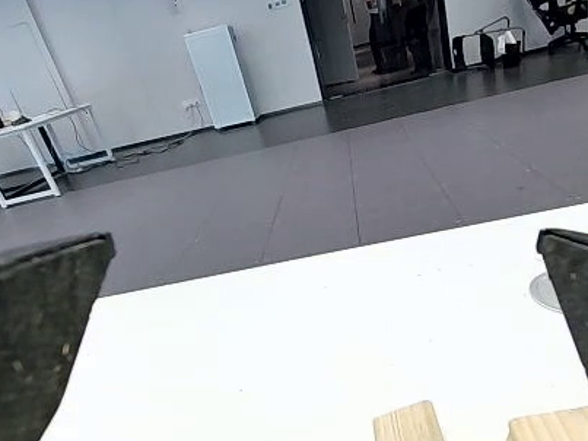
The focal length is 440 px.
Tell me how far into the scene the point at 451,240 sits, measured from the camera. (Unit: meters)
0.464 m

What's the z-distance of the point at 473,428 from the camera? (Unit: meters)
0.248 m

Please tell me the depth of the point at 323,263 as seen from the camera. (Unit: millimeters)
501 mm

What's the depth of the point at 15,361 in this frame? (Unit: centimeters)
7.2 cm

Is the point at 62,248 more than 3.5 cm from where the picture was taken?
yes

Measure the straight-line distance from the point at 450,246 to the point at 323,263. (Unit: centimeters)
14.3 cm

